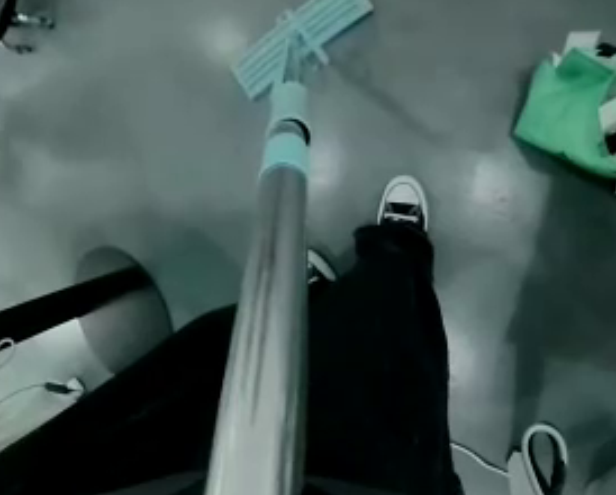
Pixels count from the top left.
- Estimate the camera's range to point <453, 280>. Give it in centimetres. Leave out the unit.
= 78.6
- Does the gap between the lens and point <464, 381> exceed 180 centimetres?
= No.
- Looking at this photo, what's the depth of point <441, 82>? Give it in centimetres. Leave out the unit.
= 71.9
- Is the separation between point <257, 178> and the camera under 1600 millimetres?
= Yes.
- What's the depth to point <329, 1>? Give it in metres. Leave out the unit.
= 0.752
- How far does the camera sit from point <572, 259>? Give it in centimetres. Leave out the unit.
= 68.9
